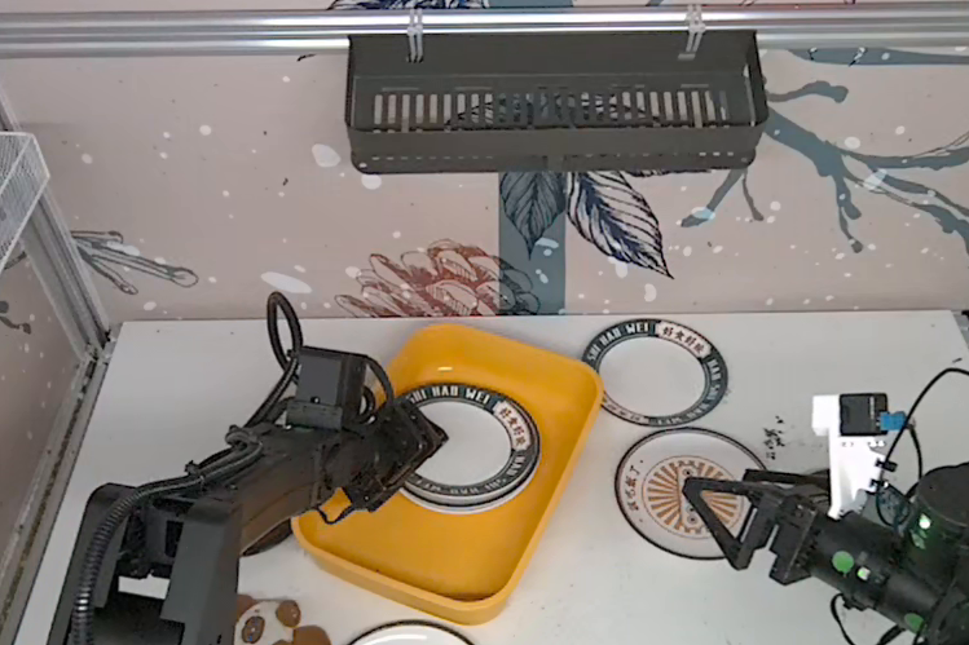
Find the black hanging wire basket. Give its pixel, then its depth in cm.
(691, 98), 95.4 cm
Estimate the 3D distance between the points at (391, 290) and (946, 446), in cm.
70.7
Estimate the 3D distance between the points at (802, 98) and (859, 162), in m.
0.118
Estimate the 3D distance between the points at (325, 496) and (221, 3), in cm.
52.9
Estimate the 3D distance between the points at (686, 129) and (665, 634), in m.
0.507
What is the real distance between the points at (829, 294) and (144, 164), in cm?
87.1
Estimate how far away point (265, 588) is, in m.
0.986
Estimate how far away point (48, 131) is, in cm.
105.2
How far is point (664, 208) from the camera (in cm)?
115.1
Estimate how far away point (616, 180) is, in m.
1.118
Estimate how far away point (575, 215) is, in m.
1.157
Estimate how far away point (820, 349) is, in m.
1.205
